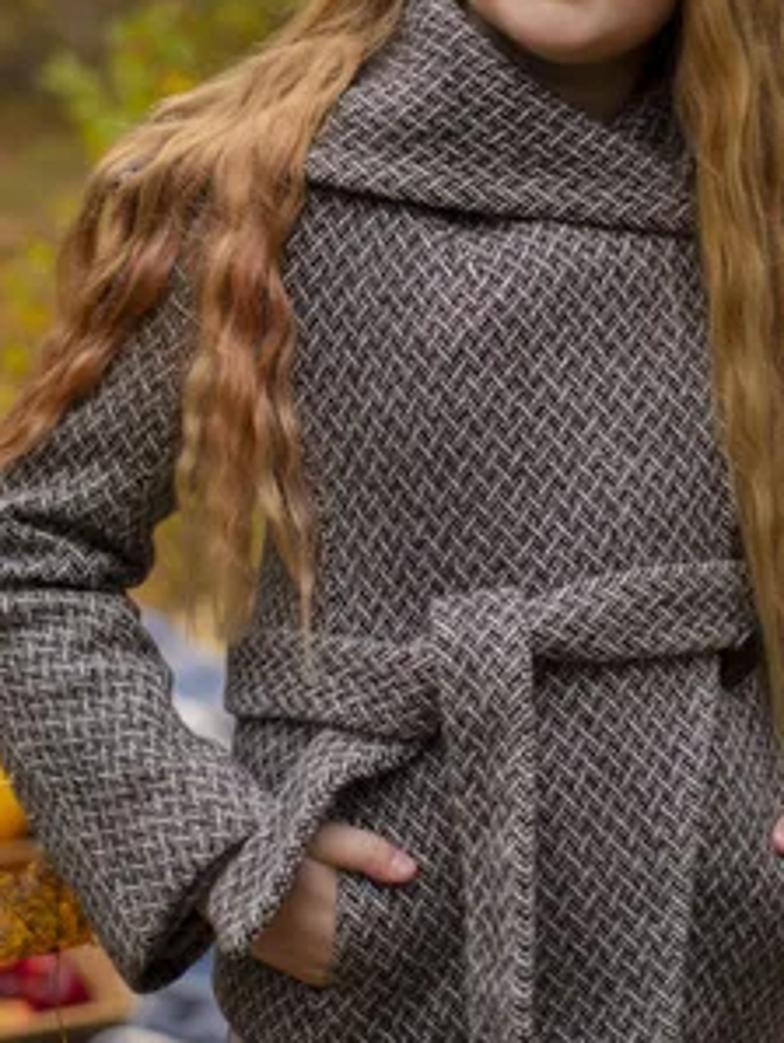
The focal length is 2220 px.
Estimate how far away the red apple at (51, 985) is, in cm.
372.3
